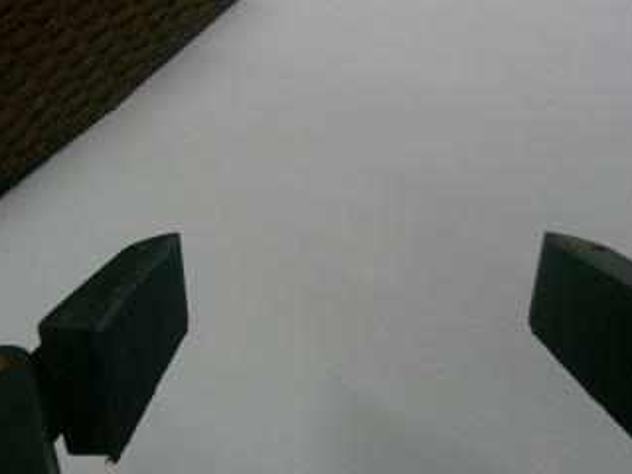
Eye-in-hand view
Q: Does the camera see the basket near <18, 89> from a shorter distance than pixel <542, 127>? Return a boolean.
A: False
Q: Work out how far pixel <87, 182> is from the camera's viewpoint.
A: About 0.321 meters
Q: Identify the one closer to the camera: pixel <79, 263> or pixel <593, 202>.
A: Pixel <593, 202>
Q: 0.098 meters: is pixel <370, 265> farther than that from the camera? Return a boolean.
A: True
Q: From where this photo was taken, how far away is pixel <494, 443>?
A: About 0.165 meters
